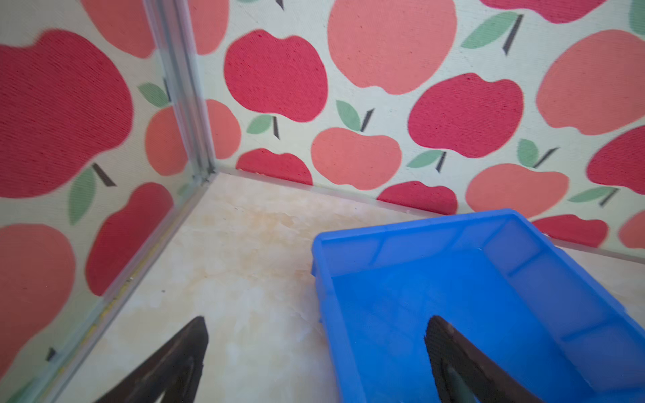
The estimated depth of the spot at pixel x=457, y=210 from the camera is 517 millimeters.
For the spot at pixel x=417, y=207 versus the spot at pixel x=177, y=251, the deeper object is the spot at pixel x=417, y=207.
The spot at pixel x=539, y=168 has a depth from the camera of 435 millimeters.
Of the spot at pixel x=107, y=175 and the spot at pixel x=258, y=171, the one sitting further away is the spot at pixel x=258, y=171.
